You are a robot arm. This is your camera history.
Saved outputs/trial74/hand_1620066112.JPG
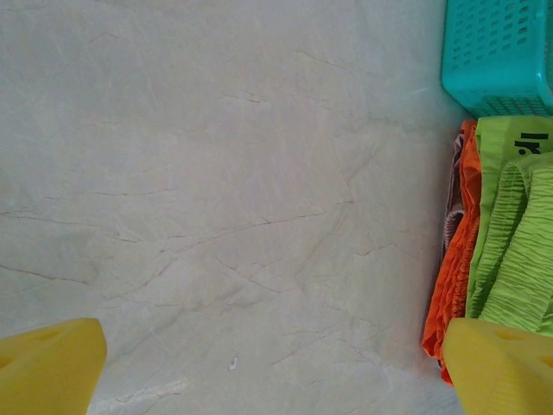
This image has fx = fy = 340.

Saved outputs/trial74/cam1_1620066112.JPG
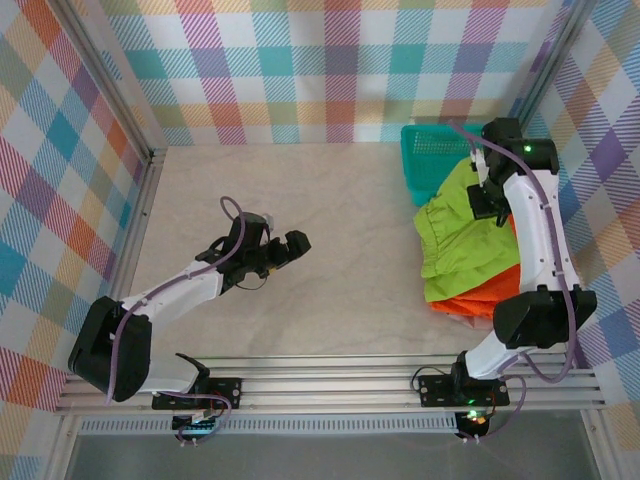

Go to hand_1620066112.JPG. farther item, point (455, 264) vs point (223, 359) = Point (455, 264).
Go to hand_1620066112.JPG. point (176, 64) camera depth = 18.2 cm.
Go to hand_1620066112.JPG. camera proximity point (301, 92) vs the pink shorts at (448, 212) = Point (301, 92).
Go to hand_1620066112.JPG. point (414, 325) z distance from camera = 37.9 cm.
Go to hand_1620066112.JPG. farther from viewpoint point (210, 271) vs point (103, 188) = Point (210, 271).
